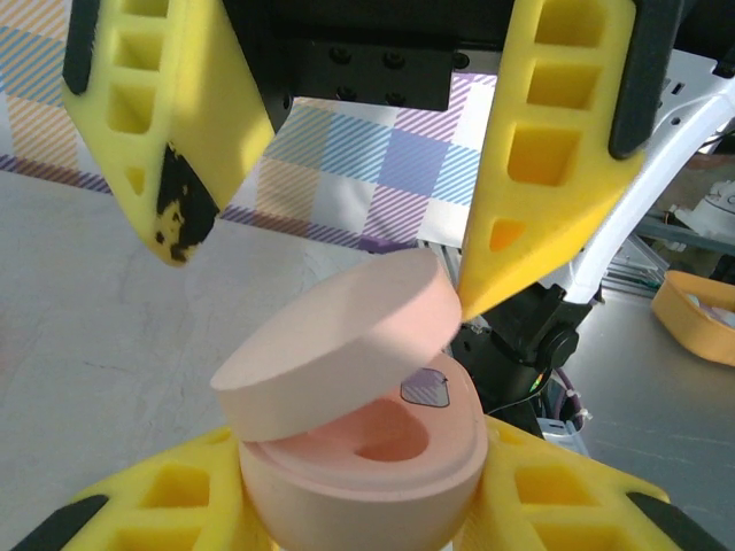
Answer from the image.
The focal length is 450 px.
As the crow flies, the pink case at (356, 481) to the lid at (332, 346) is 1.8cm.
When the spot at (90, 333) and the spot at (488, 521) are compared by distance to the camera, the closer is the spot at (488, 521).
The estimated depth of the pink case at (356, 481) from the camera is 5.8cm.
Between the spot at (458, 80) and the spot at (619, 82), the distance is 59.5cm.
The segment joining the spot at (87, 141) and the spot at (453, 455) has a length of 8.8cm.
The lid at (332, 346) has a depth from the camera of 5.7cm.
Relative to the camera, the spot at (215, 242) sits at a depth of 58.0cm.
Between the spot at (453, 455) and the spot at (458, 80), the one that comes first in depth is the spot at (453, 455).
